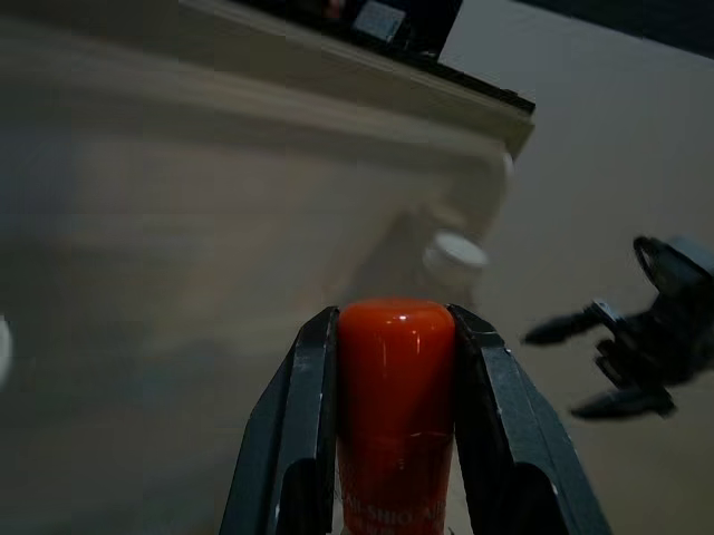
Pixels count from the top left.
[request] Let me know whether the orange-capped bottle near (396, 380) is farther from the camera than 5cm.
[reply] yes
